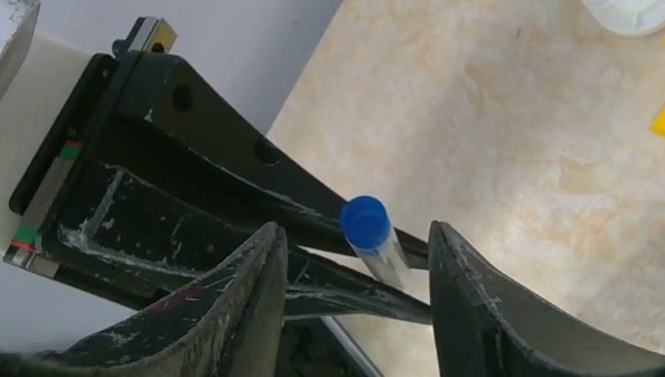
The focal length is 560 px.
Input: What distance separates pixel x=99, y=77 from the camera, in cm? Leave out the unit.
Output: 16.2
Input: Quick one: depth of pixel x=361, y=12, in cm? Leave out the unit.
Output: 58.6
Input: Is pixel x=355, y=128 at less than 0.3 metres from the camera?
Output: nope
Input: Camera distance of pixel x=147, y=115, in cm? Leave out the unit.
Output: 15.1
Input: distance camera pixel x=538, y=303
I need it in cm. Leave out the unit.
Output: 9.2
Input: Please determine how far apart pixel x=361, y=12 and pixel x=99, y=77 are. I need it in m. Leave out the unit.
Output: 0.462
